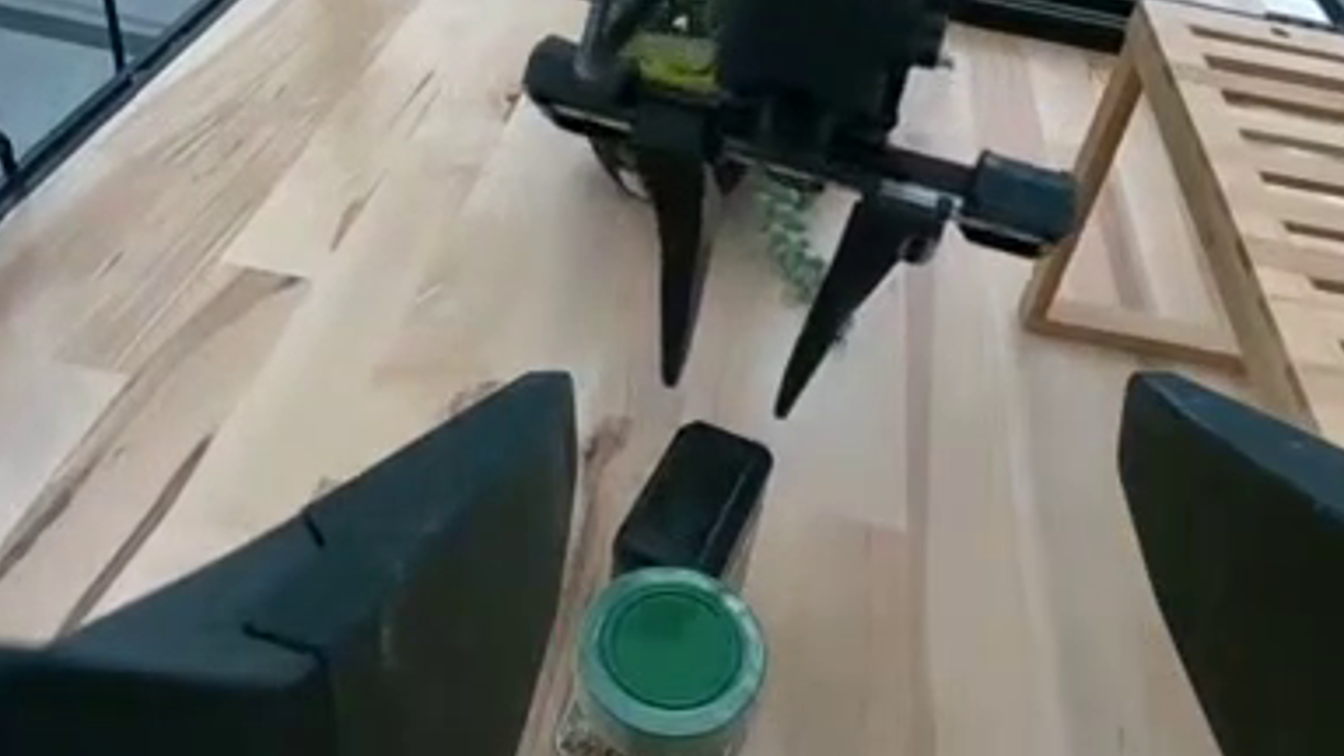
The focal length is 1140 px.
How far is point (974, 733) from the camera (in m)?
0.369
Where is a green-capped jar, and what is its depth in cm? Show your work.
Location: (670, 656)
Edges: (572, 707), (732, 745)
Apparent size = √((732 − 572)² + (745 − 707)²) = 164 px
True size ≈ 3.6 cm
Distance from the camera = focal length × true size ÷ apparent size = 1140 × 3.6 ÷ 164 = 25.0 cm
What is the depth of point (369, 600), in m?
0.064
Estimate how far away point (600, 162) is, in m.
0.588
